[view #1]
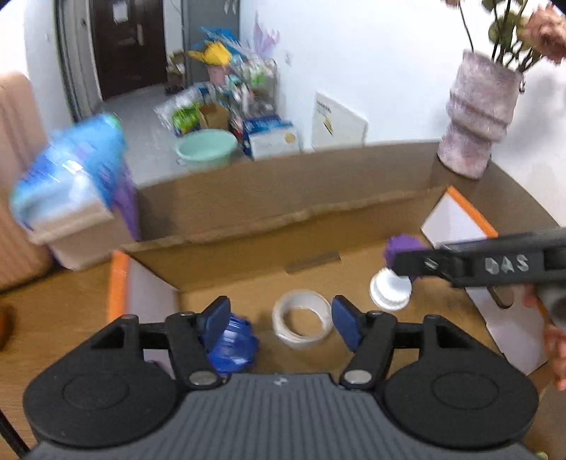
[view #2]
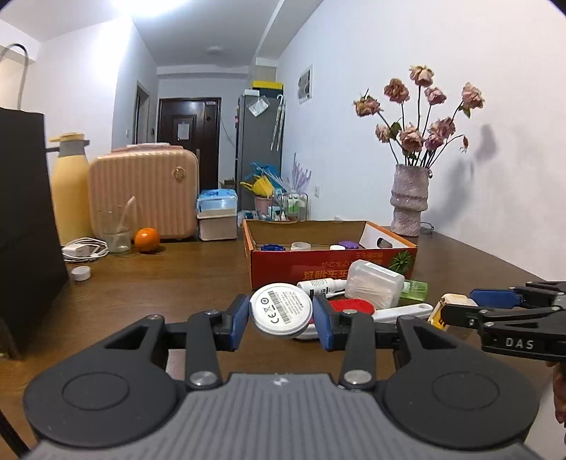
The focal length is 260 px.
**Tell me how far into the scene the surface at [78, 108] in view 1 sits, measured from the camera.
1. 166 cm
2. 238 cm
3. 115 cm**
2

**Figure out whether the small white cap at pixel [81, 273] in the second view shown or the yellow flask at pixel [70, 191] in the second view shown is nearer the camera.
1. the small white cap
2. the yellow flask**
1

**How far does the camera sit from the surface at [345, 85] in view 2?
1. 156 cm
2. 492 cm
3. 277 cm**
1

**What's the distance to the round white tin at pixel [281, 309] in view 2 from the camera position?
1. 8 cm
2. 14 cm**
2

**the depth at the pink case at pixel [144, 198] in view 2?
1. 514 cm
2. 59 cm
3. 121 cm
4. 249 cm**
2

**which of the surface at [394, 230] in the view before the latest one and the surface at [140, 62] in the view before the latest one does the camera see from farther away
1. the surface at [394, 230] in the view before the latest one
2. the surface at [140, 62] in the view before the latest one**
2

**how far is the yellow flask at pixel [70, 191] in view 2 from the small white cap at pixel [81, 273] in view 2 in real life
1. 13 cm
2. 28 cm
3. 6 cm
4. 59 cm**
2

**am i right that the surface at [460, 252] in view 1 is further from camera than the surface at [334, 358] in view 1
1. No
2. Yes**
1

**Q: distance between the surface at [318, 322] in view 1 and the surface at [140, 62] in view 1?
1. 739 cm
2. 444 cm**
2

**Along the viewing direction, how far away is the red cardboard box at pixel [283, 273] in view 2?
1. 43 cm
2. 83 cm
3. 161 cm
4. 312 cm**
1

